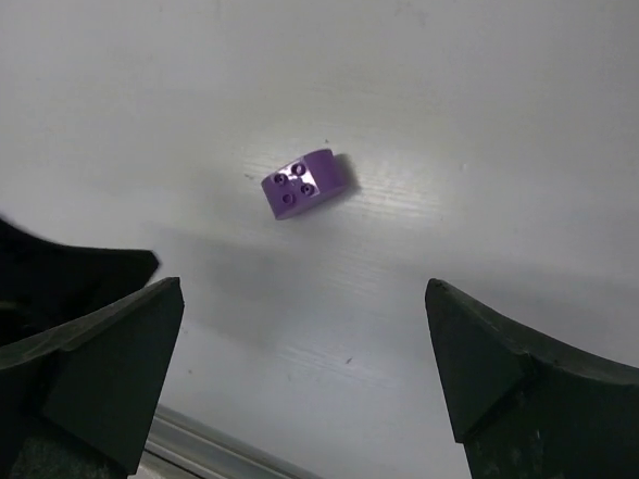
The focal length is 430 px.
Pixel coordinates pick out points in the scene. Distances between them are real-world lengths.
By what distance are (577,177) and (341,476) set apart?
294 millimetres

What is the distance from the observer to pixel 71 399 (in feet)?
0.279

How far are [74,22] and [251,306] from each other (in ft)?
1.143

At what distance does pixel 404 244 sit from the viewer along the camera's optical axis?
0.325 meters

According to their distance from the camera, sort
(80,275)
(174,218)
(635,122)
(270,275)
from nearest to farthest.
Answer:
(80,275) → (635,122) → (270,275) → (174,218)

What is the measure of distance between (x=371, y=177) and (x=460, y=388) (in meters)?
0.234

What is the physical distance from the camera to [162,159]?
0.401m

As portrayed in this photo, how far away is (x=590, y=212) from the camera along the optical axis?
0.281 meters

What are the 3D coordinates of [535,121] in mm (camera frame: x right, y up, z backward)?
(148, 81, -289)

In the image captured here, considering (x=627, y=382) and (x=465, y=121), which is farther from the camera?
(x=465, y=121)

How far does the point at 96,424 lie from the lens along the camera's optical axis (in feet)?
0.311

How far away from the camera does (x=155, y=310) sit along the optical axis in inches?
4.98

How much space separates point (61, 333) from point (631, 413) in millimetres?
105

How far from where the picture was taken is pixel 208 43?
0.377m

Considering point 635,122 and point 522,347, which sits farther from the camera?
point 635,122

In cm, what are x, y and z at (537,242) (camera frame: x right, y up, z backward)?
(15.0, -0.2, -29.3)

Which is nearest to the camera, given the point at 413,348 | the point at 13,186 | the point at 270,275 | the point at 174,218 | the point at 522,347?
the point at 522,347

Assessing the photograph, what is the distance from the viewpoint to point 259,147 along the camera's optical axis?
0.365 meters

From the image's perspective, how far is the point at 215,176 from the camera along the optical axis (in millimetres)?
382

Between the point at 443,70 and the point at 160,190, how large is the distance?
27.2 cm

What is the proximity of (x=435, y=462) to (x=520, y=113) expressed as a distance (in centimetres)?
26.5

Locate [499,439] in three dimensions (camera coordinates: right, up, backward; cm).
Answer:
(3.8, -4.3, -9.0)

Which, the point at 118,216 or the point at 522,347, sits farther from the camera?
the point at 118,216
